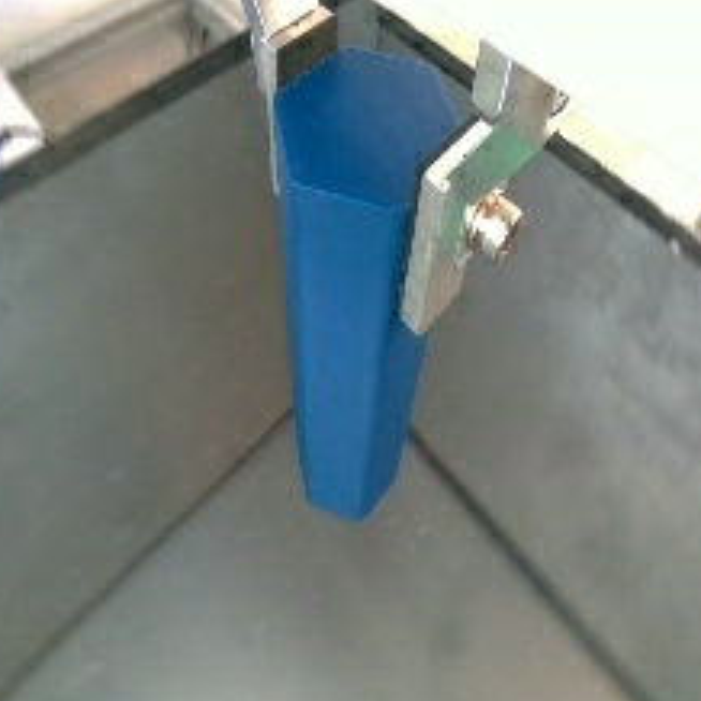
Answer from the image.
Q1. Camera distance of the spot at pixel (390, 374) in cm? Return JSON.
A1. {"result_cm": 16.1}

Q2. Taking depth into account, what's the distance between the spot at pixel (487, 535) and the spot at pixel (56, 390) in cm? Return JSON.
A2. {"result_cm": 33.2}

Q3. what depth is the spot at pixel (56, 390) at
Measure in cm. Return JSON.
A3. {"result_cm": 33.2}

